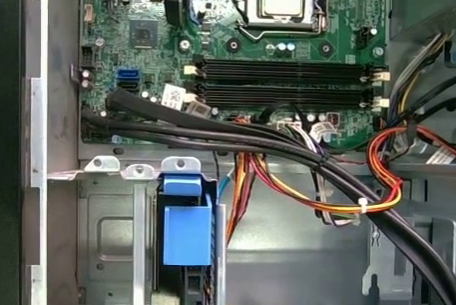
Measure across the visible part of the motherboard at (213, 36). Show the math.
Actual size ≈ 24.5 cm
Opposite edges: (81, 35), (385, 38)
Apparent size = sqrt((385 - 81)^2 + (38 - 35)^2) = 304 px
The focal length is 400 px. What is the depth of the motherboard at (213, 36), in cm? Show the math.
Depth = focal length * actual size / apparent size = 400 * 24.5 / 304 = 32.2 cm
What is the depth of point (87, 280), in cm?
32.4
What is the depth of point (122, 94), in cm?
25.4
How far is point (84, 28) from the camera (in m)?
0.308
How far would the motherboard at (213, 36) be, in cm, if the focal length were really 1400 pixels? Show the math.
Depth = focal length * actual size / apparent size = 1400 * 24.5 / 304 = 112.8 cm
